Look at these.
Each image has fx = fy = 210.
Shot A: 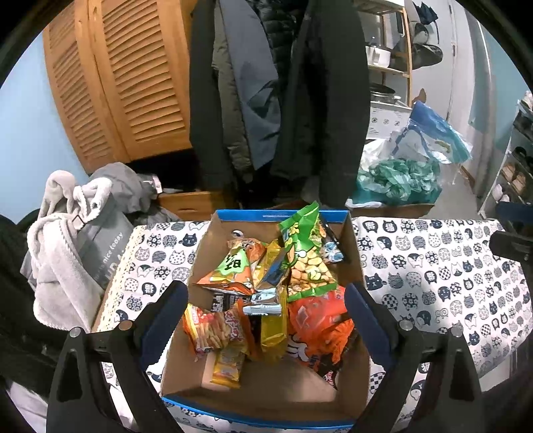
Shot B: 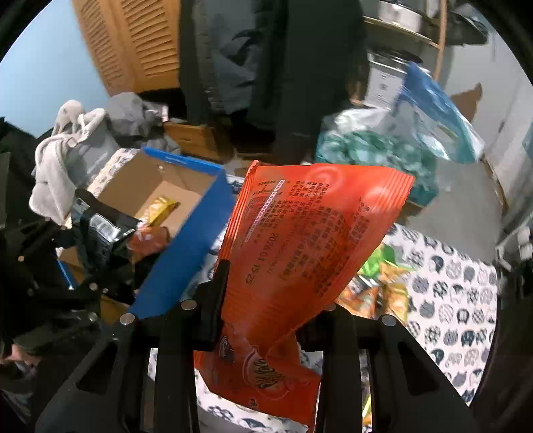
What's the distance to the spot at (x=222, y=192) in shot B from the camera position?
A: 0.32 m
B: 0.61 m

A

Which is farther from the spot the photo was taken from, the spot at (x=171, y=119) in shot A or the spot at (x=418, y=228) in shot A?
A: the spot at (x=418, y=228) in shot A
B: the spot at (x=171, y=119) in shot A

B

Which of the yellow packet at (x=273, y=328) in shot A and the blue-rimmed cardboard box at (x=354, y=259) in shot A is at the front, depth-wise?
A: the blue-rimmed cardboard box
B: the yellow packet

B

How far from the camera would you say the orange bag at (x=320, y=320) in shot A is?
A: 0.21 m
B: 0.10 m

A

